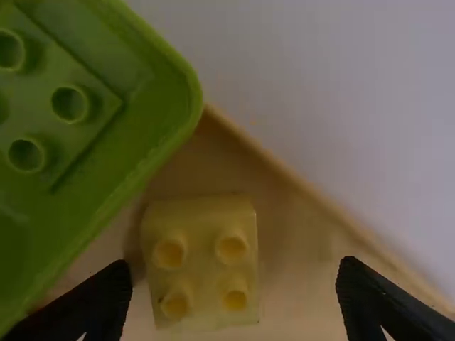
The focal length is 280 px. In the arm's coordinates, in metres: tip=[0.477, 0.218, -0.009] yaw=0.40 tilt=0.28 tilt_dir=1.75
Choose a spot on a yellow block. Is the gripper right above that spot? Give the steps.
Yellow block: pixel (202, 263)
Where the gripper would land: (234, 273)
Offset right in the image ≈ -0.010 m
Offset up in the image ≈ 0.011 m
Image right, in the arm's axes = (cos(yaw), sin(yaw)) = (cos(0.40), sin(0.40)) = (0.921, 0.389)
Image up, in the arm's axes = (-sin(yaw), cos(yaw)) = (-0.389, 0.921)
Move = offset right × image right + offset up × image up = -0.010 × (0.921, 0.389) + 0.011 × (-0.389, 0.921) = (-0.013, 0.006) m
New position = tip + move = (0.477, 0.218) + (-0.013, 0.006) = (0.464, 0.224) m
Length of the move = √((-0.013)² + 0.006²) = 0.014 m
Lined up (within 0.02 m)? 0.014 < 0.02, so yes
